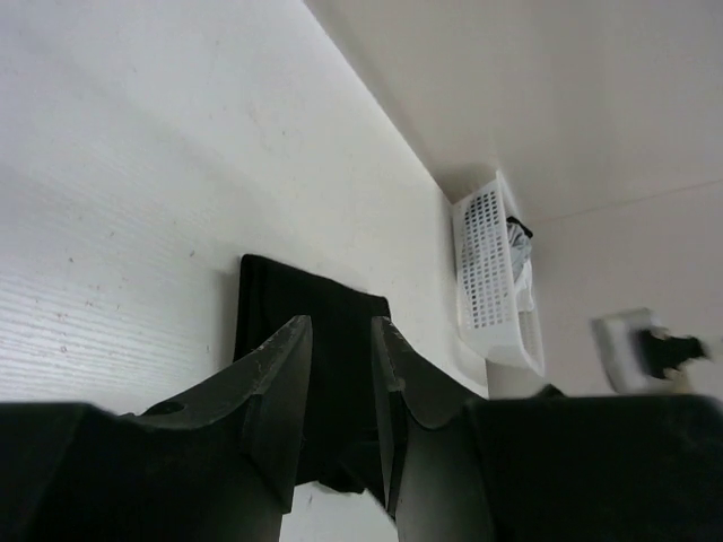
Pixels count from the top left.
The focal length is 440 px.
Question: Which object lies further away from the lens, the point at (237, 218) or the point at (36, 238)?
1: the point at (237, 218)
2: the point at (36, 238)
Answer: 1

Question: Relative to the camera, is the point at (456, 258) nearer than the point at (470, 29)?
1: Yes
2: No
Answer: 2

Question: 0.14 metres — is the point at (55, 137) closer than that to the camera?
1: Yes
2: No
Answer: 2

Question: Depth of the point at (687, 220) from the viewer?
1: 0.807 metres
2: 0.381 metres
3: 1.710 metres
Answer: 1

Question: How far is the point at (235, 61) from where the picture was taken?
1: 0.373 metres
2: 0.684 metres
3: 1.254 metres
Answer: 1

